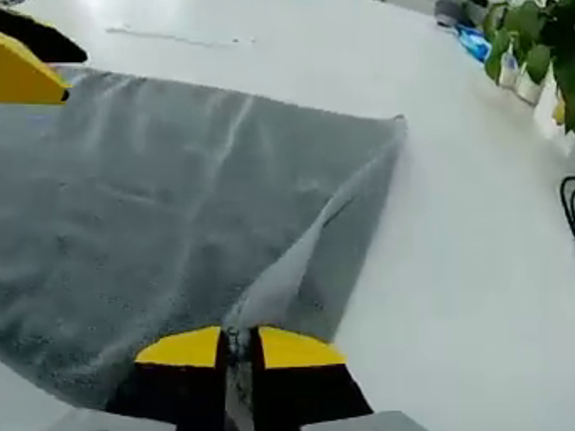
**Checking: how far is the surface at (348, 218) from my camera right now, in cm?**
28.2 centimetres

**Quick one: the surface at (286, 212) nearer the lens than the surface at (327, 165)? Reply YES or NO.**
YES

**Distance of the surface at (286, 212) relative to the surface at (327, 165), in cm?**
7.4 centimetres

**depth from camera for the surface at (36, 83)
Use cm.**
10.7 centimetres

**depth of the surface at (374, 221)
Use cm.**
28.4 centimetres

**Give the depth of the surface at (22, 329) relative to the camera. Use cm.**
16.7 centimetres

